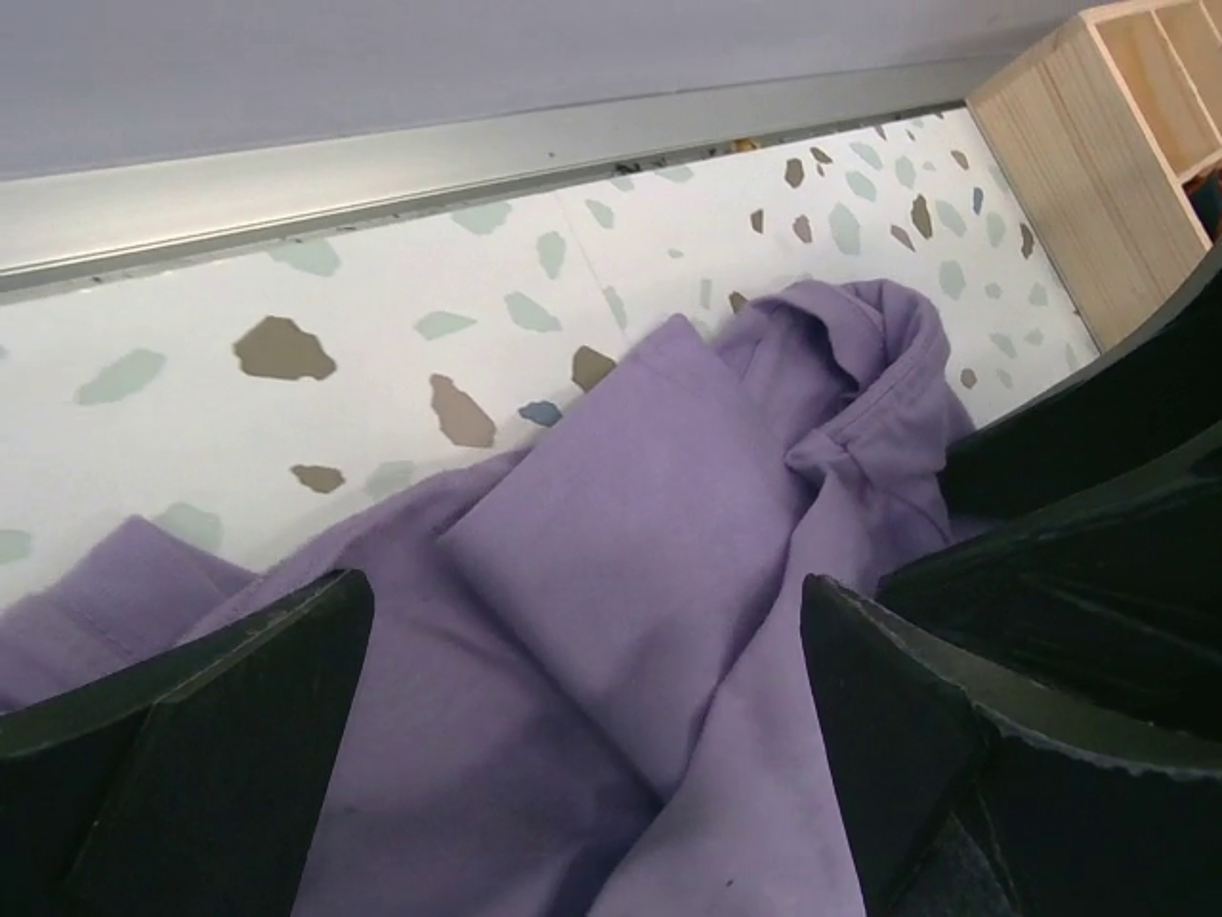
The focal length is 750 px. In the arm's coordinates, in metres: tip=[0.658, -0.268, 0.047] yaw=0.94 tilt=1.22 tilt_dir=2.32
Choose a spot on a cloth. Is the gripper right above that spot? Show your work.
Cloth: pixel (583, 734)
Going straight down, the gripper lands at: (553, 597)
Error right in the picture ≈ 0.011 m
Error up in the picture ≈ -0.028 m
Picture right, in the arm's axes = (cos(yaw), sin(yaw)) = (cos(0.94), sin(0.94)) = (0.590, 0.808)
Picture up, in the arm's axes = (-sin(yaw), cos(yaw)) = (-0.808, 0.590)
Move = error right × picture right + error up × picture up = 0.011 × (0.590, 0.808) + (-0.028) × (-0.808, 0.590) = (0.029, -0.008) m
Goal = tip + move = (0.658, -0.268) + (0.029, -0.008) = (0.687, -0.276) m
Length of the move = √(0.029² + (-0.008)²) = 0.030 m
Lined up (within 0.02 m)? 0.030 ≥ 0.02, so no
